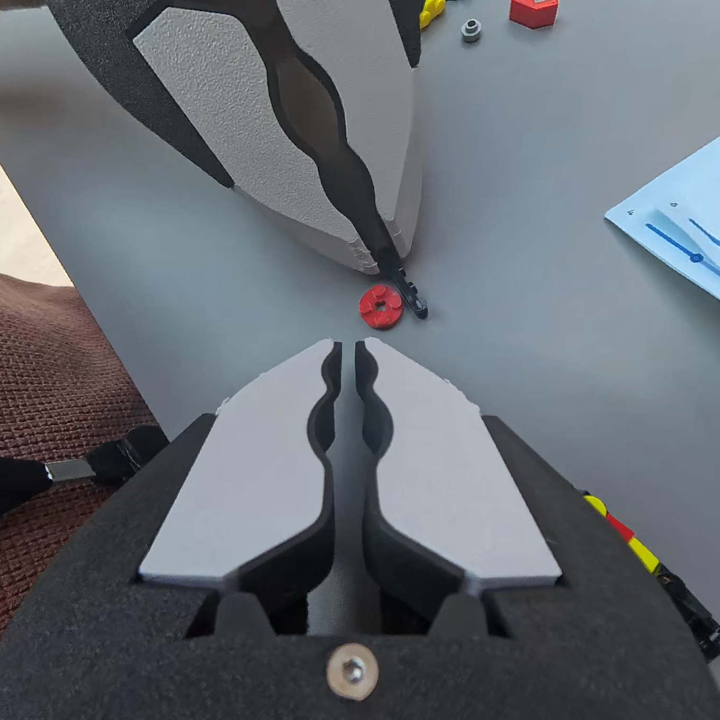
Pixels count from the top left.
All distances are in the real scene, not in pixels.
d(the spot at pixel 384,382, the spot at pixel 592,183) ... 11.4 centimetres.
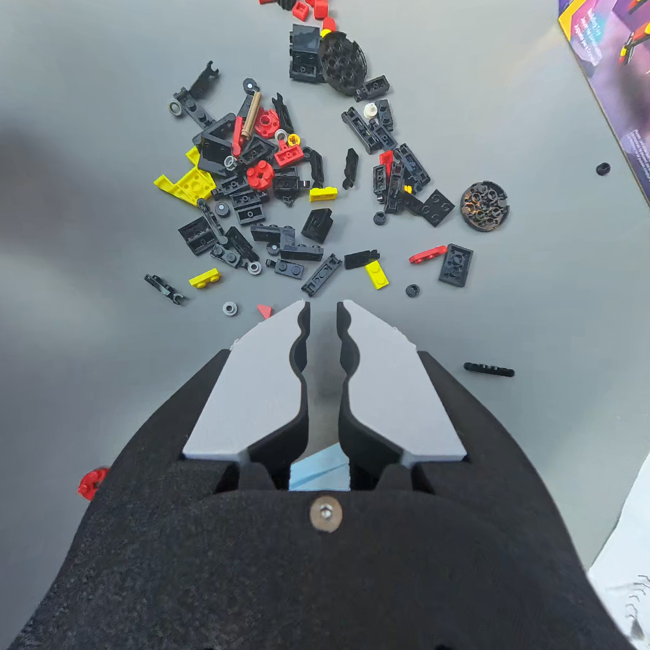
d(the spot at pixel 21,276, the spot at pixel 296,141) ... 16.9 centimetres.
